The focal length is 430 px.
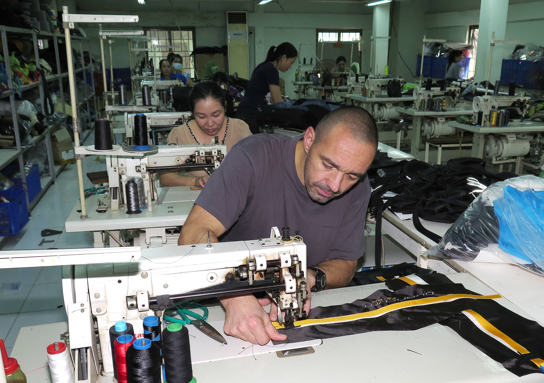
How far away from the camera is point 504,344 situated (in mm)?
1233

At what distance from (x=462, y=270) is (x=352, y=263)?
1.47ft

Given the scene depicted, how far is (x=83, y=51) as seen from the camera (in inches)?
437

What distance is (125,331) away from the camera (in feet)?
3.56

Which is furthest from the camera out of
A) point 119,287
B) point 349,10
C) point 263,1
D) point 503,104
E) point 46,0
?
point 349,10

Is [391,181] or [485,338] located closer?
[485,338]

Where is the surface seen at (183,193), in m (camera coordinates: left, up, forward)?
(0.61, -0.01, 2.96)

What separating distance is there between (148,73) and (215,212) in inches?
314

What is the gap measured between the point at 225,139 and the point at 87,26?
11215 millimetres

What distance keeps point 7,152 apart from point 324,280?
4.29 meters

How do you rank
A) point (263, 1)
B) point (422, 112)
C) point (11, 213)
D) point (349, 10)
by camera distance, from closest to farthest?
1. point (11, 213)
2. point (422, 112)
3. point (263, 1)
4. point (349, 10)

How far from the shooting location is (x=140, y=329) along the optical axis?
118 cm

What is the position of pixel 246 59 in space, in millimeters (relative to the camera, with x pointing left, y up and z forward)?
(781, 3989, 12938)

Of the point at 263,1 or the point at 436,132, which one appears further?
the point at 263,1

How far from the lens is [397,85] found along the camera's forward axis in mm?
7258

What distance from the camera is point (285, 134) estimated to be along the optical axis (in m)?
4.40

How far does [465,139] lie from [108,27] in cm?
1049

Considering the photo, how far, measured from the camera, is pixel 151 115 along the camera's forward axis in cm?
399

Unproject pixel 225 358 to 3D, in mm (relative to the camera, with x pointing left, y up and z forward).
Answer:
(132, -468, 1202)

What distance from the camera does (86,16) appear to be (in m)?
1.95

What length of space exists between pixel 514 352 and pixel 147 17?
44.0 feet

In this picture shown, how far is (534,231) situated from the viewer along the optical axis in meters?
1.63
